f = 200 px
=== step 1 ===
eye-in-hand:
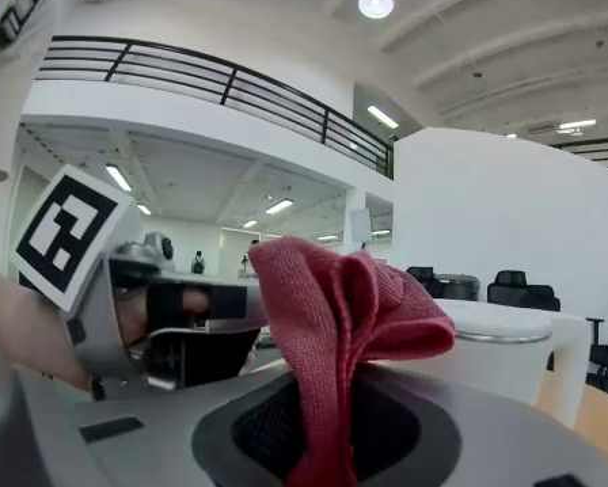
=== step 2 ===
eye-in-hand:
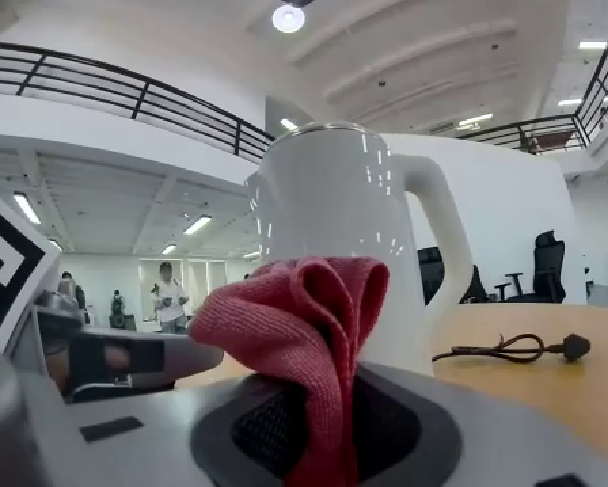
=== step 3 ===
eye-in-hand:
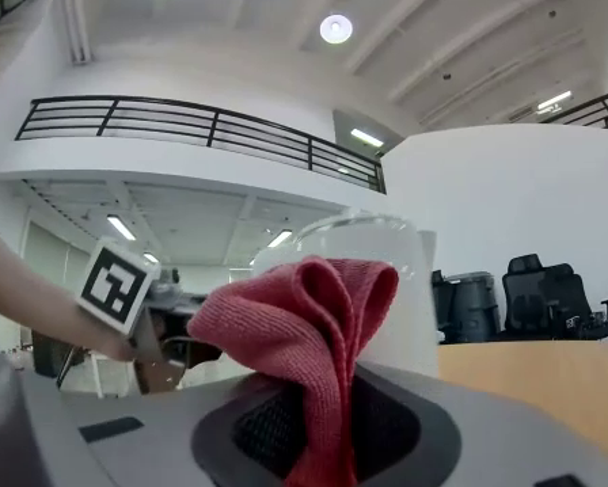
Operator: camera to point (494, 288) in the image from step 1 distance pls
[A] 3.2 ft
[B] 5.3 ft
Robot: B
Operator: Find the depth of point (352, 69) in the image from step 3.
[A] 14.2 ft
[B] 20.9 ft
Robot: A
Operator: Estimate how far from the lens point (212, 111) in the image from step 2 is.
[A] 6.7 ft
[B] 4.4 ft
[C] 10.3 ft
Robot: C
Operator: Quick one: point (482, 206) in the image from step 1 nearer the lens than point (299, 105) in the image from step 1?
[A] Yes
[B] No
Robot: A
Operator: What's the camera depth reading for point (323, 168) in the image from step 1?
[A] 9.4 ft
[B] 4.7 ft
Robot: A
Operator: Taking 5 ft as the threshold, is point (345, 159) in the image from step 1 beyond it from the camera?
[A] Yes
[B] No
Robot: A
